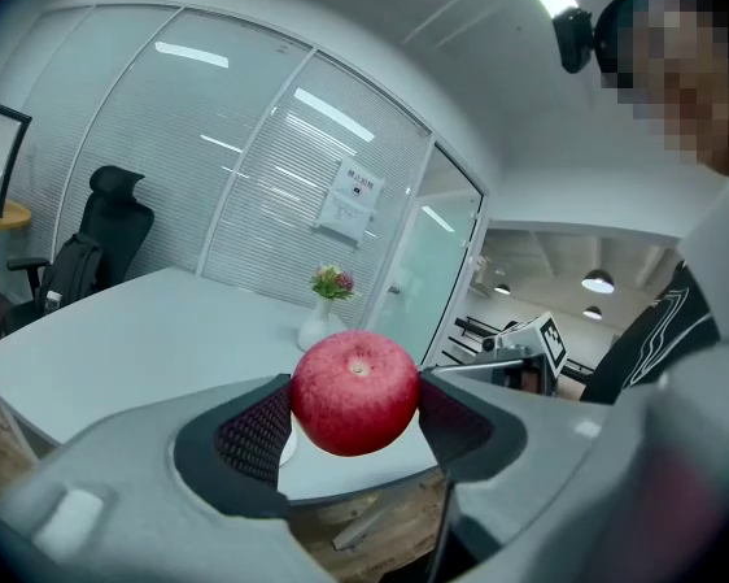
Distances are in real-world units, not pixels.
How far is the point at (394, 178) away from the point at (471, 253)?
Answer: 1163 millimetres
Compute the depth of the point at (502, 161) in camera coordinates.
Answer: 1893 millimetres
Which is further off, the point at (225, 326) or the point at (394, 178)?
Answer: The point at (394, 178)
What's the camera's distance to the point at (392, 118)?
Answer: 1169 millimetres
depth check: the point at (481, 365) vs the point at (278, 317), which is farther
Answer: The point at (278, 317)
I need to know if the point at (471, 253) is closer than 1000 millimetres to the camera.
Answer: No
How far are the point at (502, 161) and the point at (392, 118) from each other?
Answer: 1749 millimetres
